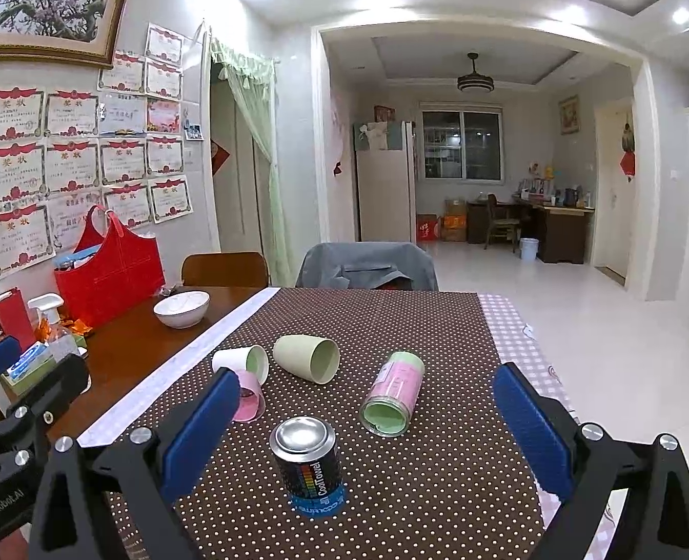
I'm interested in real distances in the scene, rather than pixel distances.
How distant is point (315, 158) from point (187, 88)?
4.177ft

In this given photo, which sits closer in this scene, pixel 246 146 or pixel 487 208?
pixel 246 146

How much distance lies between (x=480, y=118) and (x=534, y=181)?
1.352 m

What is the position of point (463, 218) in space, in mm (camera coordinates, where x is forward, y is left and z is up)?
(4623, -1843, 958)

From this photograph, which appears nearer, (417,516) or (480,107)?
(417,516)

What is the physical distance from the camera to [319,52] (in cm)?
217.3

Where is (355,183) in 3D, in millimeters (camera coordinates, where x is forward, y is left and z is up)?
(3875, -124, 1219)

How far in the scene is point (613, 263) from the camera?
2.851 meters

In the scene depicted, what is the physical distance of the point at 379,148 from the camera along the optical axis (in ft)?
12.309

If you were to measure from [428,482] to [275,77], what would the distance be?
2.844 metres

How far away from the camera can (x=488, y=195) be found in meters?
4.191

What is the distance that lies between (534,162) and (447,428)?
5.240 m

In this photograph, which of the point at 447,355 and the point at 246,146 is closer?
the point at 447,355

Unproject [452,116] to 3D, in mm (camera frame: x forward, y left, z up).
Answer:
(4400, -1707, 2647)

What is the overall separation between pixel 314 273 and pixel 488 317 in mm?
700

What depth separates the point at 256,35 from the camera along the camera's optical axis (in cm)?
188.1

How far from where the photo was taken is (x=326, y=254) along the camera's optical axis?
1.218 metres

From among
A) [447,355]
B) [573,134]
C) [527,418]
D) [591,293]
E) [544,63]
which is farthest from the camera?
[573,134]

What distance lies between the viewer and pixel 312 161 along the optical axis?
2456mm

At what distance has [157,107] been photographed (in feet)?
3.800

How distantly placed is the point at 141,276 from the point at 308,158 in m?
1.823

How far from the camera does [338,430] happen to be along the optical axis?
0.419 m

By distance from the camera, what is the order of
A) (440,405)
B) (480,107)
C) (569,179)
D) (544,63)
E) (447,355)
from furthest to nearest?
(480,107) → (569,179) → (544,63) → (447,355) → (440,405)
